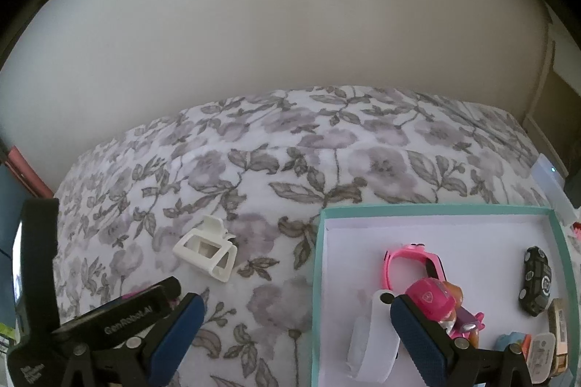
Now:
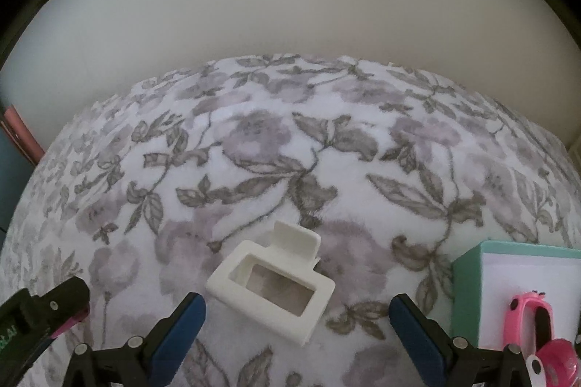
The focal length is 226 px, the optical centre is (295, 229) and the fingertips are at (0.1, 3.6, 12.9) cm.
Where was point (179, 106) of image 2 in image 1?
[162, 152]
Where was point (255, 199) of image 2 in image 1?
[203, 208]
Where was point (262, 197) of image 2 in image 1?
[207, 207]
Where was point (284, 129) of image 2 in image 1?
[221, 163]
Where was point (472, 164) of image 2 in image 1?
[357, 157]
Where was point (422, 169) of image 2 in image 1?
[312, 171]
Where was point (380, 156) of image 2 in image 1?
[281, 169]
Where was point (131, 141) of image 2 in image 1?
[132, 180]
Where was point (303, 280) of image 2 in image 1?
[217, 244]
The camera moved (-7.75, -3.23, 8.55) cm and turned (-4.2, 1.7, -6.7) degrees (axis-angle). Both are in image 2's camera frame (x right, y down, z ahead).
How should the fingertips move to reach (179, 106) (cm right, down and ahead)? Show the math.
Match in image 1: (162, 152)
Lens distortion: too large to triangulate
Depth by eye: about 21.6 cm
Right of the camera: about -14.0 cm
Down from the camera: about -14.8 cm
From the fingertips = (right, down, depth) - fingertips = (-14.0, -14.8, 21.6) - (0.1, 3.6, 12.9) = (-14.1, -18.4, 8.7) cm
Between the fingers? no
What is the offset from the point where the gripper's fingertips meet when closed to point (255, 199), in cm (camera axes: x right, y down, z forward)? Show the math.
Match in image 1: (203, 208)
Lens distortion: too large to triangulate
Depth by eye: about 14.4 cm
Right of the camera = (x - centre x) * depth / focal length = (255 - 295) * 14.4 / 226 = -2.5 cm
Down from the camera = (y - centre y) * depth / focal length = (199 - 229) * 14.4 / 226 = -1.9 cm
From the fingertips = (right, down, depth) - fingertips = (-2.5, -1.9, 14.4) - (0.1, 3.6, 12.9) = (-2.6, -5.5, 1.5) cm
Between the fingers? no
